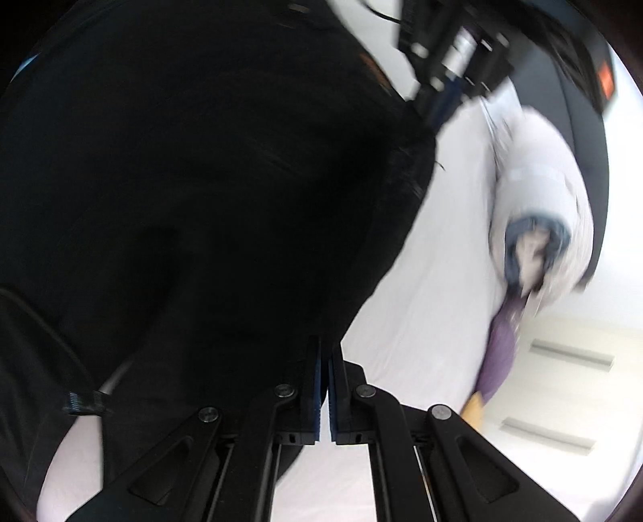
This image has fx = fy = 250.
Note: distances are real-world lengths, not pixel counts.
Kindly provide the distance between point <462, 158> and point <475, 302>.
~308 mm
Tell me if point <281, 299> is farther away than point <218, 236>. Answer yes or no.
yes
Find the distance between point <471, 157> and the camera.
~394 mm
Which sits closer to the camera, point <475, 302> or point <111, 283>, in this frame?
point <111, 283>
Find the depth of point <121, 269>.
~111 mm
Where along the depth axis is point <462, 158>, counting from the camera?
~362 mm
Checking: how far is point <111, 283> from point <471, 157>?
~582 mm
